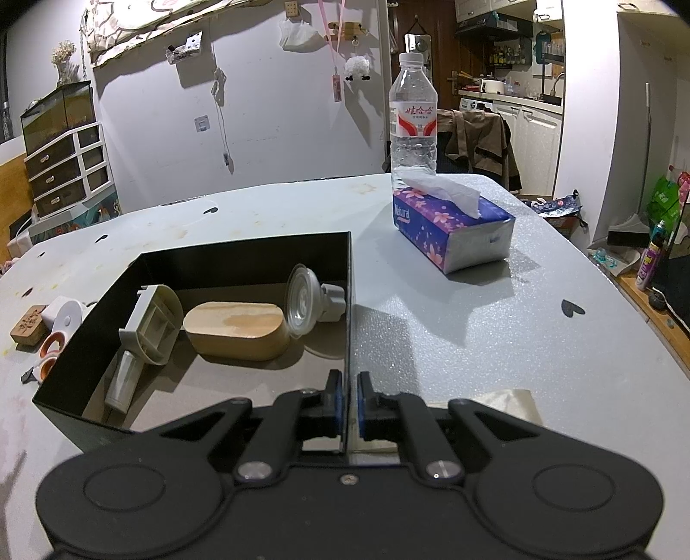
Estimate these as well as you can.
- Could you figure out which of the table at pixel (453, 310) and the wooden oval block at pixel (236, 330) is farther away? Reply in plain English.
- The table is deeper.
- am i right that the black box at pixel (242, 259) is further from camera than the white plastic bracket at pixel (149, 332)
Return a boolean.
- true
- What's the distance from my viewpoint to the spot at pixel (561, 275)? Reply in plain English.
- The spot at pixel (561, 275) sits about 28.9 cm away.
